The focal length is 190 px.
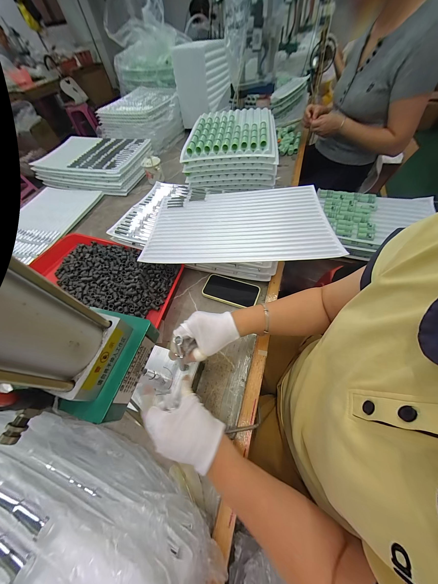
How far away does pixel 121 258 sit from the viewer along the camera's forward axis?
1.796 feet

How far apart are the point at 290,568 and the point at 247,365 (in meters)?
0.253

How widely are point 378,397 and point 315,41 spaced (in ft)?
6.326

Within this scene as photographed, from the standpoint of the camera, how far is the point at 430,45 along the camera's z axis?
587 millimetres

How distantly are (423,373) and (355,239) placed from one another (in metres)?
0.731

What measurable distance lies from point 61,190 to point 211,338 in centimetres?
111.7

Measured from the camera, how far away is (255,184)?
66.1cm

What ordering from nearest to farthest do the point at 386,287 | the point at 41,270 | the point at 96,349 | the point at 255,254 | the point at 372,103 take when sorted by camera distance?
the point at 96,349 < the point at 386,287 < the point at 255,254 < the point at 41,270 < the point at 372,103

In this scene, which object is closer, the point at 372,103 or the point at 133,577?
the point at 133,577

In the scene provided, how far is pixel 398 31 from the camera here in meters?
0.617

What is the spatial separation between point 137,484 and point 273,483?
0.211 metres

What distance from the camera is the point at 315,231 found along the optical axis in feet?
1.629

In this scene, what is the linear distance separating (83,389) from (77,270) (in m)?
0.488

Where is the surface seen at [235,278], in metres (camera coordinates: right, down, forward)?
(0.047, -0.039, 0.531)

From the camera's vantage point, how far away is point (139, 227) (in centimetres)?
57.8

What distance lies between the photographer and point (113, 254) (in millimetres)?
556

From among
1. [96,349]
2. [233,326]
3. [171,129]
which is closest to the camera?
[96,349]

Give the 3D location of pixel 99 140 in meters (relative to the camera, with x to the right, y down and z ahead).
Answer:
(-0.615, -0.778, 0.963)

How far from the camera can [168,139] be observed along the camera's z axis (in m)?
1.084

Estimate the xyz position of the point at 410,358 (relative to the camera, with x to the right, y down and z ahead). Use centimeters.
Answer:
(16.9, 5.9, 16.5)

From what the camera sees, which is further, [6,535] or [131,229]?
[131,229]

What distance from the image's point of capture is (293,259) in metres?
0.436

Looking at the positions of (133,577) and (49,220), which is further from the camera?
(49,220)
